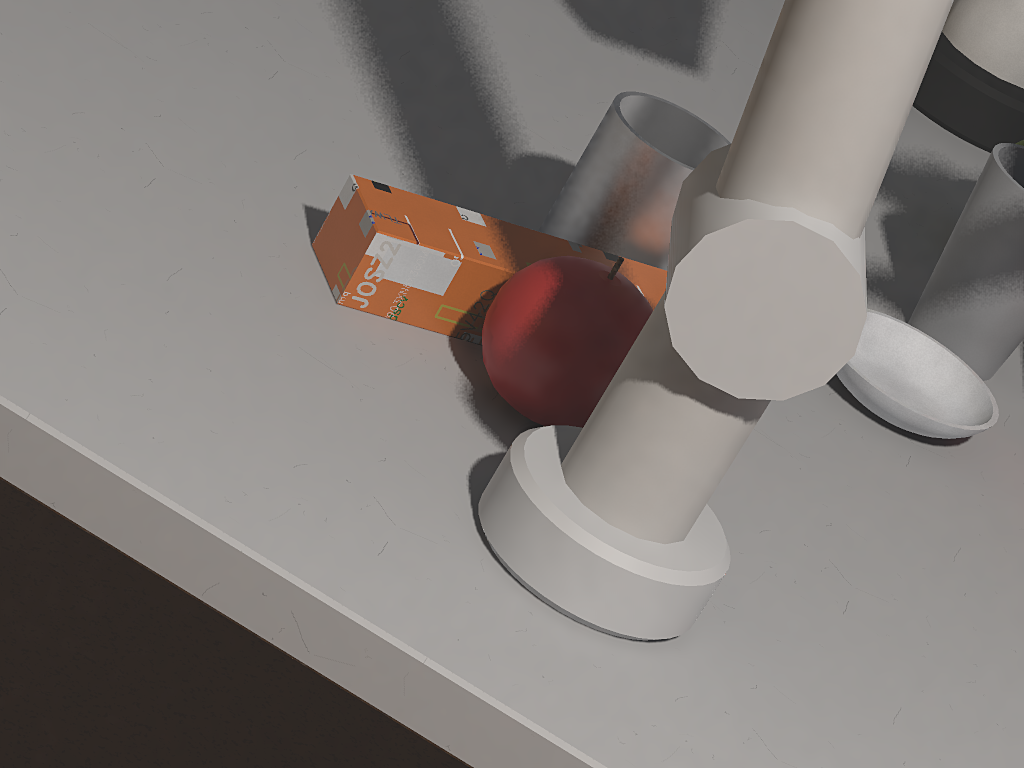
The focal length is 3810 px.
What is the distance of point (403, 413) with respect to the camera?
1.533 m

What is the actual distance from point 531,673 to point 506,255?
258 millimetres

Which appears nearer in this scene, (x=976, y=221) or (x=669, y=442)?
(x=669, y=442)

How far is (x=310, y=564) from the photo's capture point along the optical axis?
139.7cm

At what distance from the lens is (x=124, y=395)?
1.434 meters

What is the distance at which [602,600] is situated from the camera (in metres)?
1.451

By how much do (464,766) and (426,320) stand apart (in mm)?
1003

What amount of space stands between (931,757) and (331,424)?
27.2 cm

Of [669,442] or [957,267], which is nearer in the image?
[669,442]

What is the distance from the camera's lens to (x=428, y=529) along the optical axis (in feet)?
4.800

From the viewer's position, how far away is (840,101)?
137.7cm

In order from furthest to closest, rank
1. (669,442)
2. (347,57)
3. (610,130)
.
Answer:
(347,57) → (610,130) → (669,442)

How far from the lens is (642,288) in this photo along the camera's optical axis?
5.417 ft

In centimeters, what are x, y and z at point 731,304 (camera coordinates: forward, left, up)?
(140.2, -8.1, 2.9)

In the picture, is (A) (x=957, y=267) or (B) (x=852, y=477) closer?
(B) (x=852, y=477)

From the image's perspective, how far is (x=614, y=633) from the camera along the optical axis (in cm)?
146.1

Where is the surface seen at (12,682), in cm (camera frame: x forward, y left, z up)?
(238.7, 31.3, -18.7)

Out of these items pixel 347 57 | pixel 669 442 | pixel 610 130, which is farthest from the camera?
pixel 347 57

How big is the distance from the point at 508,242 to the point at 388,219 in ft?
0.211

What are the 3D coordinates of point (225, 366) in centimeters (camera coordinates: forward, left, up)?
(149.3, 11.2, 0.7)

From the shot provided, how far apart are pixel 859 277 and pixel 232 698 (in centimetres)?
117.0

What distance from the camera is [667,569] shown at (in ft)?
4.765

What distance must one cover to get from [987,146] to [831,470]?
498 mm
